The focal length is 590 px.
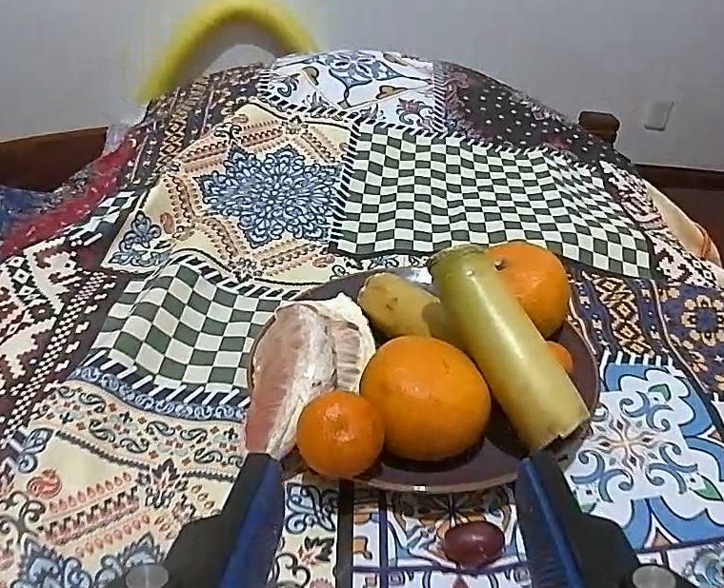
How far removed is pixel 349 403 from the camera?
24.2cm

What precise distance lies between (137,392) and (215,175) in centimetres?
25.0

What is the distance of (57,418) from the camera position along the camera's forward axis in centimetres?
25.7

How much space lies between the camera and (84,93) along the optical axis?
1.354m

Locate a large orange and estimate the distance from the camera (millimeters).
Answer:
[425,397], 251 millimeters

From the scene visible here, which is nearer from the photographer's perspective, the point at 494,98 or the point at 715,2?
the point at 494,98

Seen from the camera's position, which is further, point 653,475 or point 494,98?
point 494,98

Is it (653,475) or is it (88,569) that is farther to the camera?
(653,475)

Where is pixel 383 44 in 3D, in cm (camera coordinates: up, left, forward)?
(64.2, -4.7, 140.9)

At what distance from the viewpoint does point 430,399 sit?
0.251m

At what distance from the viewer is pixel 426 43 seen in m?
1.422

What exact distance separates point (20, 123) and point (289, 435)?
153.3cm

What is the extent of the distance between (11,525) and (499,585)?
0.713 feet

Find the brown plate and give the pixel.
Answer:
[580,363]

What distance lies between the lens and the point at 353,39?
139.5 cm

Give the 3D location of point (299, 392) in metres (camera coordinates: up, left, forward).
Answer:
(-0.044, 0.028, 0.261)

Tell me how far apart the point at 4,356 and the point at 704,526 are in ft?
1.302

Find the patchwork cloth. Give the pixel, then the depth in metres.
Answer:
(118, 373), 0.293 metres

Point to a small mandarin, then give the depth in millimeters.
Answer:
(339, 433), 234 millimeters

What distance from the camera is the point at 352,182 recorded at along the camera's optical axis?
0.514 metres

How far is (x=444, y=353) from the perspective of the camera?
26.7 centimetres
